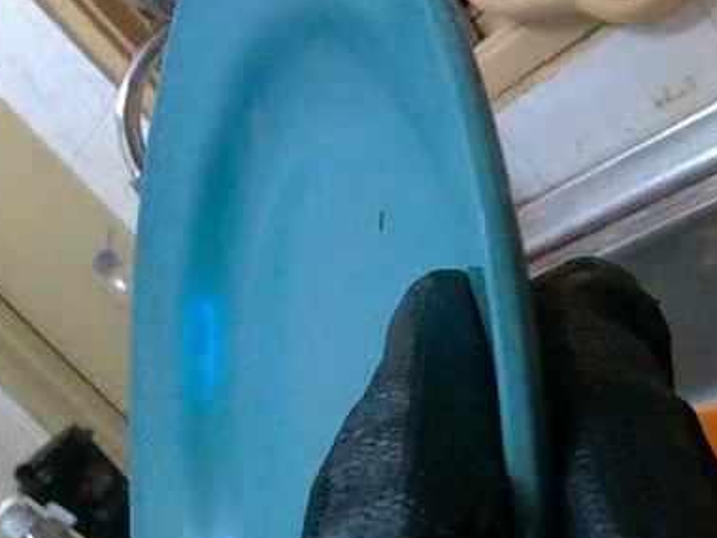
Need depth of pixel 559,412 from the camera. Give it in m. 0.067
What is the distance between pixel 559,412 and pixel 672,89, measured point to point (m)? 0.508
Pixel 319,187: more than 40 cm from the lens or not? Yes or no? No
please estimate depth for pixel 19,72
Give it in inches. 34.8
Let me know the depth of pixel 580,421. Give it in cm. 6.5
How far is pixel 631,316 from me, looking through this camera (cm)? 8.2
